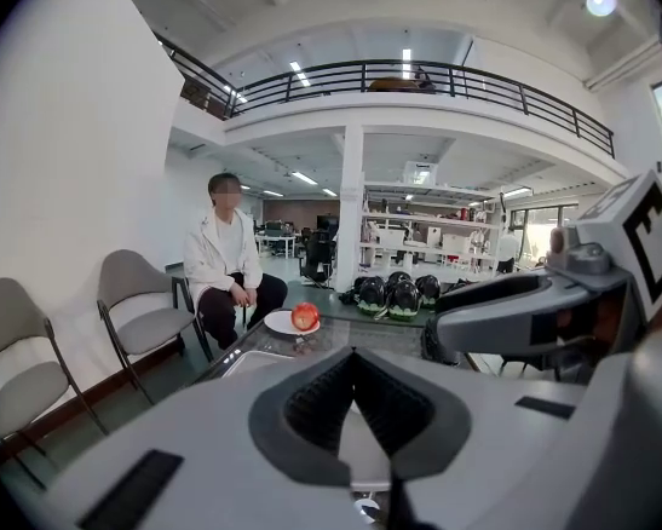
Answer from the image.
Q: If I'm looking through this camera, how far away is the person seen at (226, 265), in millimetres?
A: I'd say 1101 mm.
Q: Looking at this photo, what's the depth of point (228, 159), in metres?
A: It's about 3.967 m away.
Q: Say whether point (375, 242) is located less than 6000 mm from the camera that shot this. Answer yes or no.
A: yes
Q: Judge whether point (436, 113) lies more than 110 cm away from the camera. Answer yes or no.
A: yes
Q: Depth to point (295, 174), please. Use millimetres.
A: Estimated at 4253 mm.
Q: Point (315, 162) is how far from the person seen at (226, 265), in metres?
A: Estimated: 4.038 m.
